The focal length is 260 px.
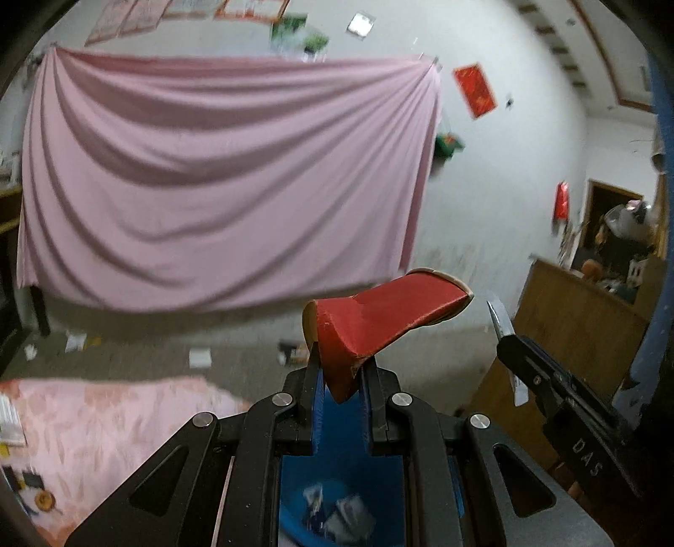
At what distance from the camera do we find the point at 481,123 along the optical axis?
112.1 centimetres

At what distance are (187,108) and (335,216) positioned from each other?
0.692 meters

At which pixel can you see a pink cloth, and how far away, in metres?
[219,177], 0.764 metres

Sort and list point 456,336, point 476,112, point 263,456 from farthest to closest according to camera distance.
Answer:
point 456,336, point 476,112, point 263,456

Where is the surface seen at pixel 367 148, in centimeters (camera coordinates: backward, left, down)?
(-91.3, -11.6, -53.2)

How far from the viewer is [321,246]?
97.8cm

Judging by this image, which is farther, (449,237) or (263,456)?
(449,237)

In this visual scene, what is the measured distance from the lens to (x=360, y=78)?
78.7 cm

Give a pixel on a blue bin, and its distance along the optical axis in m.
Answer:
(337,484), 0.399 m

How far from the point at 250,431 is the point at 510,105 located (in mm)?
2070

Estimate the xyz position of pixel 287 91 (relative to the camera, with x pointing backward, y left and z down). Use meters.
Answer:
(-0.718, 0.179, -0.679)

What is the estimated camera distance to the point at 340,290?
1.088 meters

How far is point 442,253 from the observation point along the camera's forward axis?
4.388ft

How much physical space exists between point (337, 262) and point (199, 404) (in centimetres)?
82.5

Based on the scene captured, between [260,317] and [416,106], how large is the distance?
3.807 ft

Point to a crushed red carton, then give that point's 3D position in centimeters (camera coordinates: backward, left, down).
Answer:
(379, 322), at (-11.7, -1.9, 1.8)

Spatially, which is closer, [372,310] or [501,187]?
[372,310]

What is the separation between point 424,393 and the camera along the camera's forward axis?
1.061 metres

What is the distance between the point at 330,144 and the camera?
87.2 cm

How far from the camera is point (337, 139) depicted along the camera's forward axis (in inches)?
34.39

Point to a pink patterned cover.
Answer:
(105, 429)
